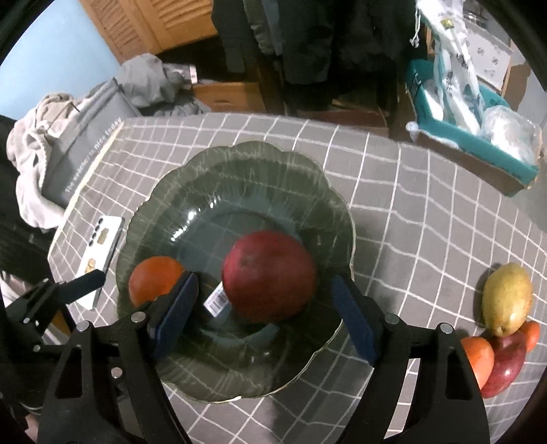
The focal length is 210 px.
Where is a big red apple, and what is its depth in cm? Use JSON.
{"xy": [268, 277], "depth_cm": 13.0}
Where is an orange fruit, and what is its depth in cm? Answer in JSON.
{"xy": [154, 278], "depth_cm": 16.7}
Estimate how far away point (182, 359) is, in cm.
17.2
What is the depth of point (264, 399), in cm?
13.7
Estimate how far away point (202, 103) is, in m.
0.761
